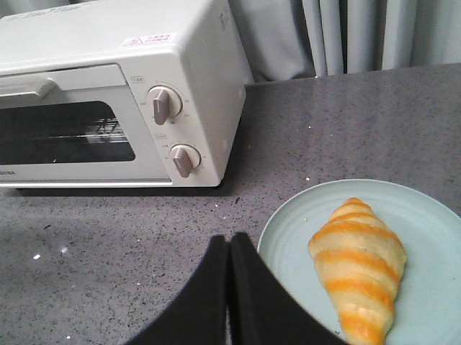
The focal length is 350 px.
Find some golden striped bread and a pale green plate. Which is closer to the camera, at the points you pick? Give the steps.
Golden striped bread: at (359, 270), depth ≈ 29.9 cm
Pale green plate: at (295, 244), depth ≈ 37.6 cm
Comparison: 29.9 < 37.6
Closer to the camera: golden striped bread
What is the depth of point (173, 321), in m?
0.068
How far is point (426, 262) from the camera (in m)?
0.332
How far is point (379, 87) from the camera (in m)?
0.571
